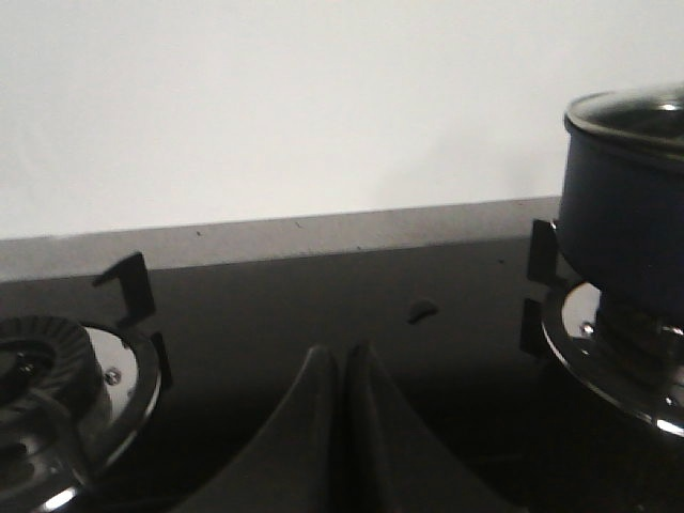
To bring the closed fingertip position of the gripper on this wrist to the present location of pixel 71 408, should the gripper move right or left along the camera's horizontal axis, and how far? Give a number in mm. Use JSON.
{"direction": "left", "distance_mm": 146}

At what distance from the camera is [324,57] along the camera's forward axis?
0.492 meters

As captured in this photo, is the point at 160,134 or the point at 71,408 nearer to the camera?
the point at 71,408

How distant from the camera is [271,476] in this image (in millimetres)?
67

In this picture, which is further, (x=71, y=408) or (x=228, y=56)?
(x=228, y=56)

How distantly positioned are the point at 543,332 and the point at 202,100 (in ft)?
1.170

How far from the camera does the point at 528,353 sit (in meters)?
0.348

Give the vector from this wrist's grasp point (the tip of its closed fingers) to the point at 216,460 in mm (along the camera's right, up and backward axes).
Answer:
(-67, -87, -168)

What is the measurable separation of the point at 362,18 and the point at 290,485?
1.562ft

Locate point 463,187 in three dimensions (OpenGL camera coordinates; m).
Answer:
(0.130, 0.051, -0.567)

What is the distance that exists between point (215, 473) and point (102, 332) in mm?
150

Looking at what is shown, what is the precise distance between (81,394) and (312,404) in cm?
26.2

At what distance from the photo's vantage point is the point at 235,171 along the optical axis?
52.9cm

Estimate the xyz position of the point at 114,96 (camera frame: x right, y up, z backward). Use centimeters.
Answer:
(-21.0, 12.8, -48.9)

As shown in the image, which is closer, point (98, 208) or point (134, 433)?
point (134, 433)

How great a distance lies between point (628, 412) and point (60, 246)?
495 millimetres

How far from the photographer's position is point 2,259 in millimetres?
501

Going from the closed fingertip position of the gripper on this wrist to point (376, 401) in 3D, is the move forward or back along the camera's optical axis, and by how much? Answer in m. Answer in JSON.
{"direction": "back", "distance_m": 0.029}

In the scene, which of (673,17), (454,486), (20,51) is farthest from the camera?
(673,17)

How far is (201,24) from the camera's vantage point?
470 mm

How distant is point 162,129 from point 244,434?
0.317 m

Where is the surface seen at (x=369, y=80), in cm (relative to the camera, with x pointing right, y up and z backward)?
(2.6, 14.8, -50.6)

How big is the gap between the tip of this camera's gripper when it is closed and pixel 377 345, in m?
0.251

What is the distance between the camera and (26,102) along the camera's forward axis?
0.481m

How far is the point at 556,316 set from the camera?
0.367m

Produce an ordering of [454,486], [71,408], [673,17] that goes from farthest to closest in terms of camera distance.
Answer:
[673,17] > [71,408] > [454,486]

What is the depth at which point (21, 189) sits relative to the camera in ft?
1.698
